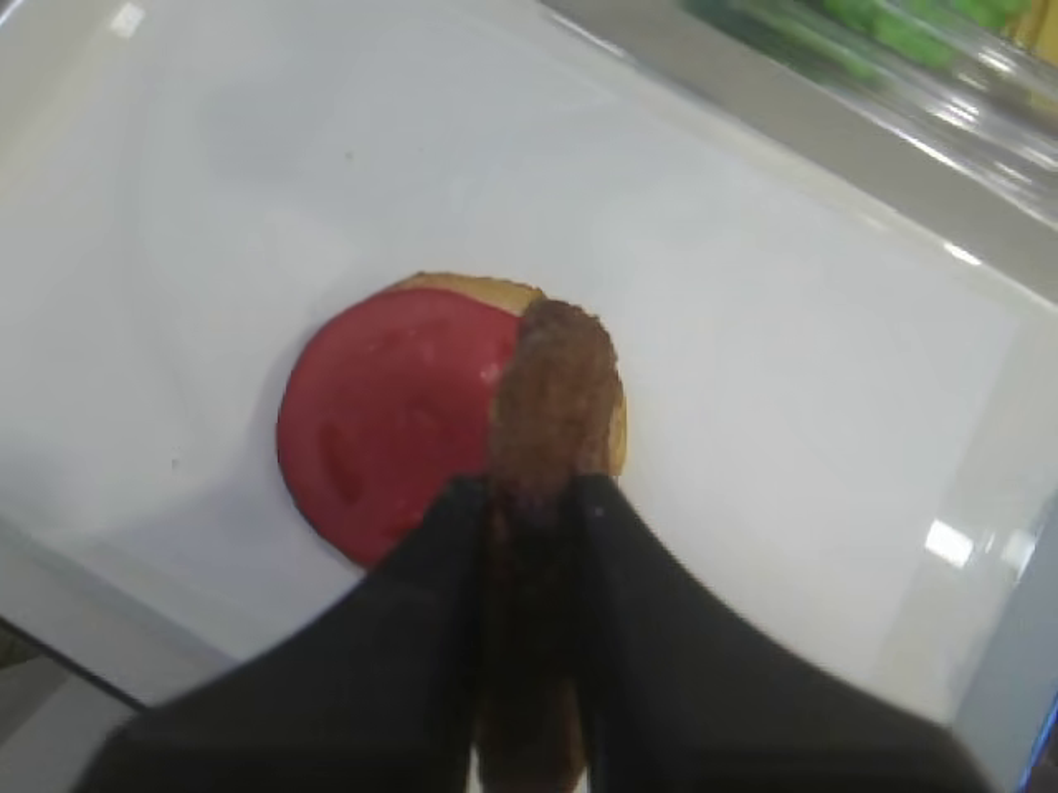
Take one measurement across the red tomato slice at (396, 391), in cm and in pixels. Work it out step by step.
Physical size ≈ 8.3 cm
Edges: (340, 550), (438, 273)
Apparent size = √((438 − 340)² + (550 − 273)²) = 294 px
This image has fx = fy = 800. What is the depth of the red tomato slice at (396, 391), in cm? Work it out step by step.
Distance from the camera = focal length × physical size / apparent size = 800 × 8.3 / 294 = 22.6 cm
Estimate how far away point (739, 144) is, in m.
0.272
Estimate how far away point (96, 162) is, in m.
0.253
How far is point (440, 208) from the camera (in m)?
0.261
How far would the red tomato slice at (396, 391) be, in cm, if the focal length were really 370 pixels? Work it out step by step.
Distance from the camera = focal length × physical size / apparent size = 370 × 8.3 / 294 = 10.4 cm
